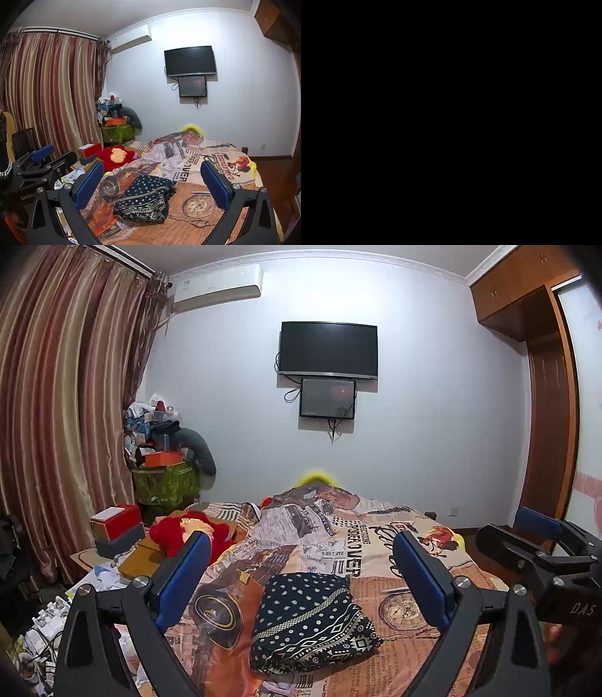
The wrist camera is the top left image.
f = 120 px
**Compare the depth of pixel <67, 141> and the garment located at <143, 198>. Which is farther?**
pixel <67, 141>

**How far is the garment located at <143, 198> located from pixel <148, 198>? Give it in cm. Roughly is fine. Leave out the unit.**
2

**Where along the depth axis is pixel <186, 175>, counting from the camera? Give it in cm. Roughly is fine. Leave out the unit.**
55

**Find the distance between pixel <78, 122> and the camera. Give it in cm. Roughly is fine. Leave out the unit.**
164

**Which lies at a shorter distance from the camera: pixel <220, 185> or pixel <157, 219>?**
pixel <220, 185>

**camera to pixel <148, 198> distance pls
Give it in cm. Roughly is fine. Leave out the unit.**
36

